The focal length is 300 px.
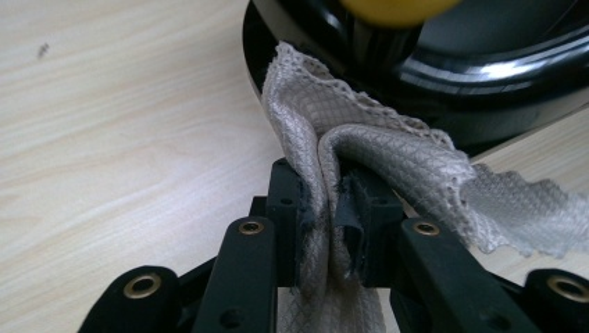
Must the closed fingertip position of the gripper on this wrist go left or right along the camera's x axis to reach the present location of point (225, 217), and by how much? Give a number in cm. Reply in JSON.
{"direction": "left", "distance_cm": 4.8}

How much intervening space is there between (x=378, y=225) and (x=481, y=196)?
0.04 m

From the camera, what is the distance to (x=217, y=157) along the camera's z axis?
186 millimetres

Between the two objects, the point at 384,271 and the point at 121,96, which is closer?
the point at 384,271

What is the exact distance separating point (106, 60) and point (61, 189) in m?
0.10

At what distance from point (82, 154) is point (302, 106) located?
0.17 meters

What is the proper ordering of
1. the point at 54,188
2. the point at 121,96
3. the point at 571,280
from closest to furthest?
the point at 571,280, the point at 54,188, the point at 121,96

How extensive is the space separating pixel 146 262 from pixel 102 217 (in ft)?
0.13

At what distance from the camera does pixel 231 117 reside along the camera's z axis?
0.20 metres

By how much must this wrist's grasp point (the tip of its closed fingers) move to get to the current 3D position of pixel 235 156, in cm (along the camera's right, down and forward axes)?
(-4.6, -1.4, 7.2)

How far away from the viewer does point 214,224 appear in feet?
0.55

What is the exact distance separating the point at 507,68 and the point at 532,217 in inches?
1.82

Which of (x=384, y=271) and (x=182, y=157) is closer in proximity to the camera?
(x=384, y=271)

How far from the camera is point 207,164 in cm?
18.4

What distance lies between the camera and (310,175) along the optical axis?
8.8cm

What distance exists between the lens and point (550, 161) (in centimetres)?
17.6

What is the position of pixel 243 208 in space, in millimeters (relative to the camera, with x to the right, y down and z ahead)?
(-28, 24, 170)

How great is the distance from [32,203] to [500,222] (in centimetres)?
23.4

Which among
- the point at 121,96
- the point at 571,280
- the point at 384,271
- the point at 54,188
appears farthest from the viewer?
the point at 121,96

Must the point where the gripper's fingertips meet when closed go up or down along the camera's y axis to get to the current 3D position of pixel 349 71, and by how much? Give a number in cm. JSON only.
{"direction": "up", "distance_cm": 3.5}

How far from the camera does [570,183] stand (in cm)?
17.0

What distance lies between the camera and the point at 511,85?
0.264ft

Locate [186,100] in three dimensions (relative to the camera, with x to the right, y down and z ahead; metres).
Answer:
(-0.073, -0.045, 0.206)

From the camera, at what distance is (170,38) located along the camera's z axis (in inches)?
9.22

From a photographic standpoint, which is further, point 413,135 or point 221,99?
point 221,99

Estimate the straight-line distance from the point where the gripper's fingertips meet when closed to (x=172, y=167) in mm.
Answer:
109

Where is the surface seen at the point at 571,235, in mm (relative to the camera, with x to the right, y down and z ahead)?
(83, 21, 90)
